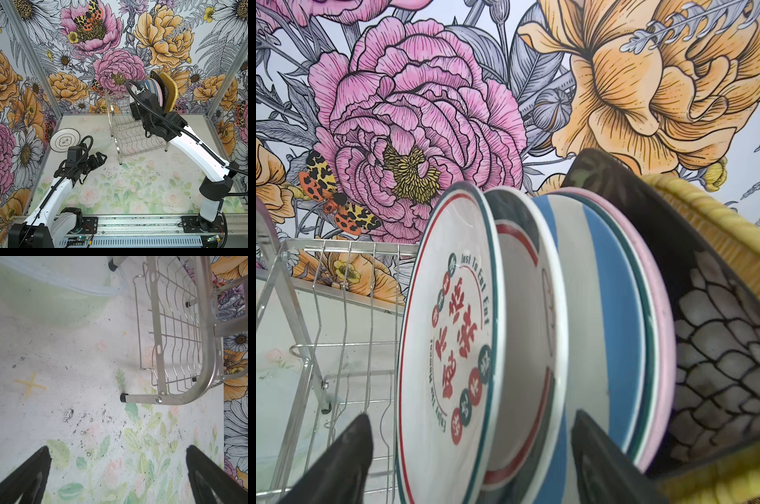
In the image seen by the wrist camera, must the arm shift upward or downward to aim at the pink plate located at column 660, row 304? I'd say up.
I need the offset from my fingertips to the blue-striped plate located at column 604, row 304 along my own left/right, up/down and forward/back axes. About 2.5 inches to the right, 0.4 inches up and 2.1 inches forward.
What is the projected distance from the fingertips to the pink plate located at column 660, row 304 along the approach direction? 1.6 inches ahead.
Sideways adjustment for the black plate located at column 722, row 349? Maybe 4.5 inches to the right.
